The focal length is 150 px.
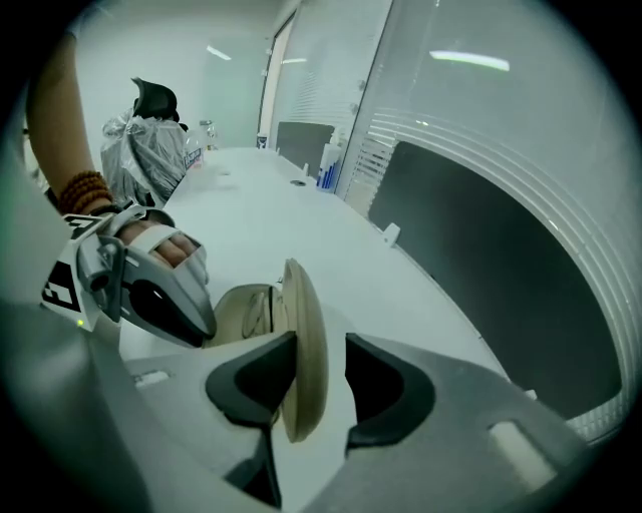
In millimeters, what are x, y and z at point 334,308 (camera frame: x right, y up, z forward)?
(20, -86, 240)

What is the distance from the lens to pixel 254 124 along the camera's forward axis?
5.515 feet

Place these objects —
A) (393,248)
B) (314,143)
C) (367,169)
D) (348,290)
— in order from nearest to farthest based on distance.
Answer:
(348,290) < (393,248) < (367,169) < (314,143)

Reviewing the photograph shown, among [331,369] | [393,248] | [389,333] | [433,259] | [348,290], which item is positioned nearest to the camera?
[331,369]

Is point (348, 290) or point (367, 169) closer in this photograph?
point (348, 290)

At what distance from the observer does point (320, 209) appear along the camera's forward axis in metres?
0.47

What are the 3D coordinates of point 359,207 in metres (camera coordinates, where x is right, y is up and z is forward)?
(0.134, 0.174, 0.522)

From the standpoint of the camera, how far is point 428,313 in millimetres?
266

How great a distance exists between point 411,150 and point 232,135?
8.402ft

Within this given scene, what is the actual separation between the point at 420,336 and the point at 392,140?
19.97 inches

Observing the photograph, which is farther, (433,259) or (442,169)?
(433,259)

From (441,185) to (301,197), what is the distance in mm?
421

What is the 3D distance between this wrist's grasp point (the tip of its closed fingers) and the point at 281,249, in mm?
225

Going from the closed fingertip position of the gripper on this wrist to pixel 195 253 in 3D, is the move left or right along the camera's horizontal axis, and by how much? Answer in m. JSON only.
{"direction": "left", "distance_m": 0.131}

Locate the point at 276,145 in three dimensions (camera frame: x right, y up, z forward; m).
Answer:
(-0.378, 0.908, 1.053)

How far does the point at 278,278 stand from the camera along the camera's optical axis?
256 millimetres

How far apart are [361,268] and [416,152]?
0.31 metres

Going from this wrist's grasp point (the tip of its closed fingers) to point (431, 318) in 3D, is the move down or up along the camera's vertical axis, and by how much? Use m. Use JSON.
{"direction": "down", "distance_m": 0.076}

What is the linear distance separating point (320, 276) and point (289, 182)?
19.48 inches

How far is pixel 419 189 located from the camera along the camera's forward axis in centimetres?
30.5

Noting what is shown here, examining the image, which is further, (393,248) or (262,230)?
(393,248)

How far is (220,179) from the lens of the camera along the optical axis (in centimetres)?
51.0

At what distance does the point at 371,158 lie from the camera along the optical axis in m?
0.44

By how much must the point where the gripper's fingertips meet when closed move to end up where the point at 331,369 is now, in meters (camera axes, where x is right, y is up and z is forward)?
(0.019, -0.098, 0.067)

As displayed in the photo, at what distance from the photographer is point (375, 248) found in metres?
0.38

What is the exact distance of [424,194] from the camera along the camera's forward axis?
0.30 meters

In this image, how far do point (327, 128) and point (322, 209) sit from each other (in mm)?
395
